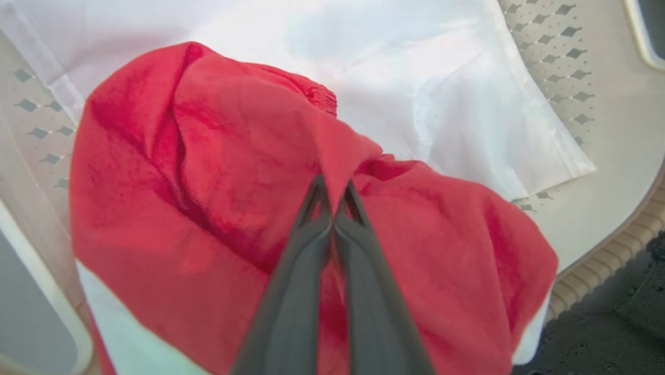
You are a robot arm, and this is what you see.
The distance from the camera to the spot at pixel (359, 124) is 19 centimeters.
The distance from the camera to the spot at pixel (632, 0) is 12 centimeters.
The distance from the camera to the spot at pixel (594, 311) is 31 centimeters.
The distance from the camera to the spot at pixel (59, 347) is 10 centimeters.
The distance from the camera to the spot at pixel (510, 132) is 18 centimeters.
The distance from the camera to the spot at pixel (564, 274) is 13 centimeters.
